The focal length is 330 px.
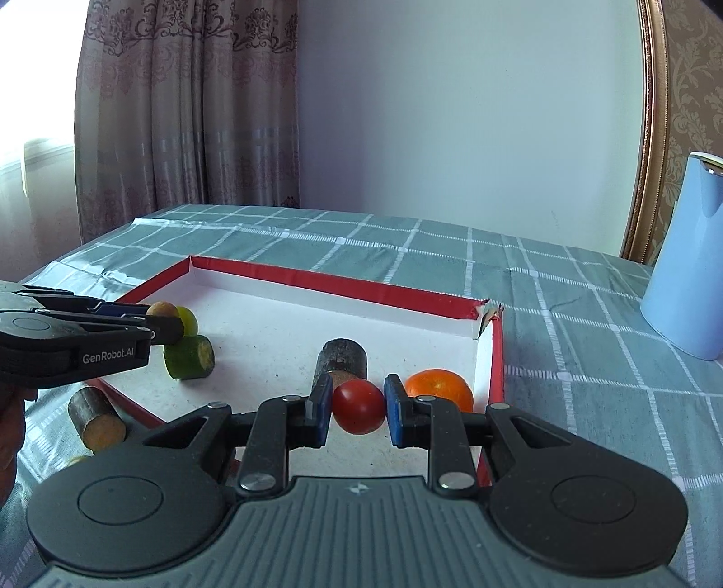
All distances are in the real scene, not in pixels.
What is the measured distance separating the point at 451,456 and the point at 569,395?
21.4cm

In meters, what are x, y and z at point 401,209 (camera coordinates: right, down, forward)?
(0.159, -0.326, 1.173)

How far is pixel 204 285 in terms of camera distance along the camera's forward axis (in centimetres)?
35.5

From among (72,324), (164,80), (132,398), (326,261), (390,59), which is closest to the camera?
(72,324)

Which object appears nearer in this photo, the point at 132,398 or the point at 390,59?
the point at 132,398

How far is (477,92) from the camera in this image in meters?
0.857

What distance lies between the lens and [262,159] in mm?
1196

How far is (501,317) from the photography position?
0.250 m

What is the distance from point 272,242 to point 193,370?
11.61 inches

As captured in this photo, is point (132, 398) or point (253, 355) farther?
point (253, 355)

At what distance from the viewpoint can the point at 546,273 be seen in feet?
1.368

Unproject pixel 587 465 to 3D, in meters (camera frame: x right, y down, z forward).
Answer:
(0.048, 0.034, 0.052)

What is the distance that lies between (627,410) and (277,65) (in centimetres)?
144.6

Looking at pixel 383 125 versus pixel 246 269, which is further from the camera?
pixel 383 125

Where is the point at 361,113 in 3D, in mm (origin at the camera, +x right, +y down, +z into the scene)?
(15, -673, 1089)

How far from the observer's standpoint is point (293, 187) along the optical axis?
4.444 ft

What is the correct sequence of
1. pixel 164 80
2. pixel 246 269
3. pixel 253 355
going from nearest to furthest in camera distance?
pixel 253 355
pixel 246 269
pixel 164 80

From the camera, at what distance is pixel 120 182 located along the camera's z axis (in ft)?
2.598

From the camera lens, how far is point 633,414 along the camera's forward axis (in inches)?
7.52

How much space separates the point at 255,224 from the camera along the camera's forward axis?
570 millimetres

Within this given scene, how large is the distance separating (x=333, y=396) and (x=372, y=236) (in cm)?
40.4

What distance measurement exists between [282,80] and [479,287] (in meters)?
1.228

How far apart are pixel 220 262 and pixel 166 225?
13.21 inches
